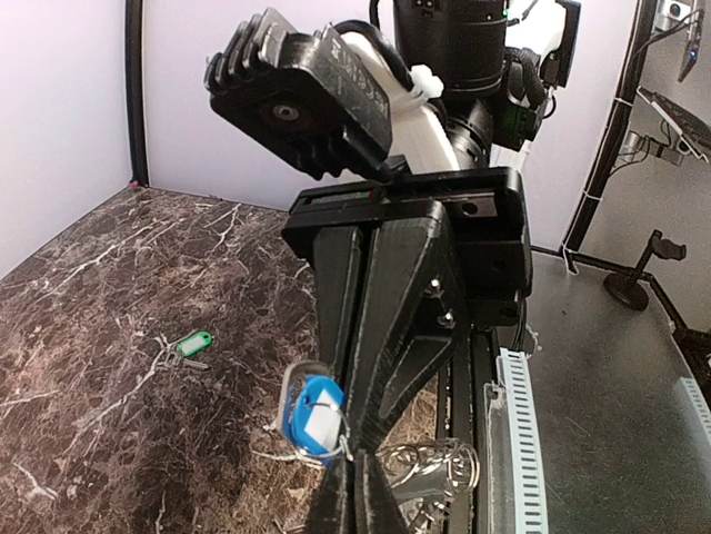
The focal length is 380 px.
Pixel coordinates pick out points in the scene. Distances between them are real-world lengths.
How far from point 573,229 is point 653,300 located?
0.255 metres

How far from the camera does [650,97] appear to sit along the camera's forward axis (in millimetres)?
477

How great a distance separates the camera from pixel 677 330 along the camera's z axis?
1.820ft

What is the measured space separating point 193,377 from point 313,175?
357mm

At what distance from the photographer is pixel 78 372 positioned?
36.7 cm

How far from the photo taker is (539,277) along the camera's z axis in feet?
2.151

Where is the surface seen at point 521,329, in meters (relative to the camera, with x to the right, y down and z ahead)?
(0.263, 0.092, 0.529)

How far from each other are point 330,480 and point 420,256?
2.85 inches

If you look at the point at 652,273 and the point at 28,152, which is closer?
the point at 28,152

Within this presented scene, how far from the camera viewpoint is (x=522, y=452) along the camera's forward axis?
1.173 feet

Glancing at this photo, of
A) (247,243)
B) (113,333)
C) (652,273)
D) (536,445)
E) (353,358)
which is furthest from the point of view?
(652,273)

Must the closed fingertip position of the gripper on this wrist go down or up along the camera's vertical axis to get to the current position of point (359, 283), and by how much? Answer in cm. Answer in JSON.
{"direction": "up", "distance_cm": 4.9}

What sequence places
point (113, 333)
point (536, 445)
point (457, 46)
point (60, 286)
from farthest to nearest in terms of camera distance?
point (60, 286), point (113, 333), point (536, 445), point (457, 46)

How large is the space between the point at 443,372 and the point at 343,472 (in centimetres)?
40.0

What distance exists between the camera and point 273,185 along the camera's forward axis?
812 millimetres

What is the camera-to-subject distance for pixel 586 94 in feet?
1.840

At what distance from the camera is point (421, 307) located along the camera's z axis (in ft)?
0.462

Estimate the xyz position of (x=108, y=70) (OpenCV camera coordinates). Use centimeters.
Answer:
(-51.1, -42.4, 63.1)

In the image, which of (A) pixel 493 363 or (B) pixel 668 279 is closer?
(A) pixel 493 363

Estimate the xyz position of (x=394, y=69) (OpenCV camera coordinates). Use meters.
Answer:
(0.014, -0.059, 0.103)

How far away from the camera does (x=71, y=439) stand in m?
0.297

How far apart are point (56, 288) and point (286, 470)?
0.448 meters

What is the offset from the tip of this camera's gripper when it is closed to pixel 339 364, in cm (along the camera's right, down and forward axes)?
(-0.5, -2.3, 2.9)

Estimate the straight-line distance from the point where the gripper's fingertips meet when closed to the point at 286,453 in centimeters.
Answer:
28.6

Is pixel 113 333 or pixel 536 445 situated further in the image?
pixel 113 333

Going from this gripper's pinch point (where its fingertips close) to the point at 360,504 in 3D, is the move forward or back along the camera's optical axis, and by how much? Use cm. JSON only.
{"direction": "back", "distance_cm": 2.4}

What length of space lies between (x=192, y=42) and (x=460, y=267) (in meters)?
0.790
